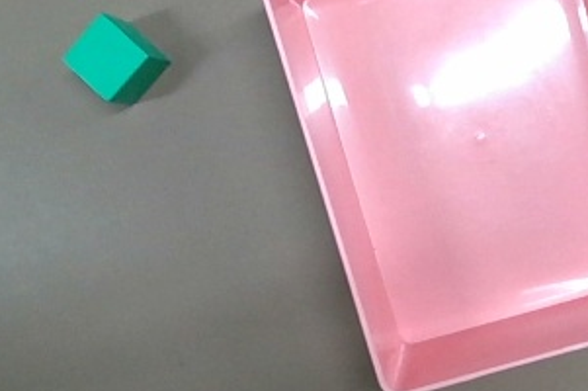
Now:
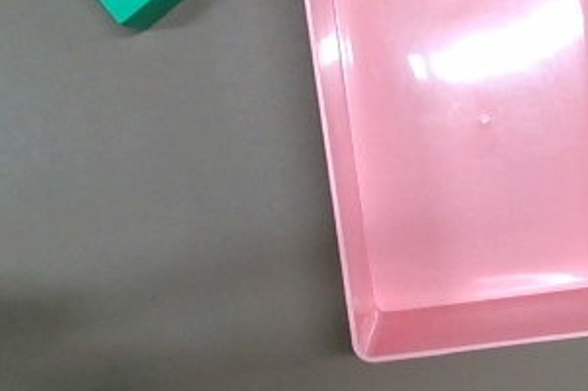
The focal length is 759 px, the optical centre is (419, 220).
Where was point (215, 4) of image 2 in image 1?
[198, 67]
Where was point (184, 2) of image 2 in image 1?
[168, 70]
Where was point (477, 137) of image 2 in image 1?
[476, 155]
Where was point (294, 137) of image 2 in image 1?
[294, 184]
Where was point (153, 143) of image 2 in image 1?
[159, 212]
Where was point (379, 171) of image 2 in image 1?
[384, 204]
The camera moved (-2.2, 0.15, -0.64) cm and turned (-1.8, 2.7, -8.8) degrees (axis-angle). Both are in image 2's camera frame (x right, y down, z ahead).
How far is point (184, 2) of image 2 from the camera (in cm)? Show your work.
Match in image 1: (168, 70)
Lens distortion: small
With the camera's turn undone = (168, 70) rotated by (1.8, -2.7, 8.8) degrees = (154, 2)
Shift in x = 154 - 184 = -30 px
Pixels from centre = 154 - 419 = -265 px
Depth = (focal length * move right - pixels from centre * move ahead) / shift = (759 * (-2.2) - (-265) * (-0.64)) / (-30) = (-1669.8 - 169.6) / (-30) = -1839.4 / (-30) = 61.3 cm
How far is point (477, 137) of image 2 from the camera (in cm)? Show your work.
Match in image 1: (476, 155)
Lens distortion: small
With the camera's turn undone = (476, 155) rotated by (1.8, -2.7, 8.8) degrees = (451, 138)
Shift in x = 451 - 477 = -26 px
Pixels from centre = 451 - 419 = 32 px
Depth = (focal length * move right - pixels from centre * move ahead) / shift = (759 * (-2.2) - 32 * (-0.64)) / (-26) = (-1669.8 - (-20.48)) / (-26) = -1649.32 / (-26) = 63.4 cm
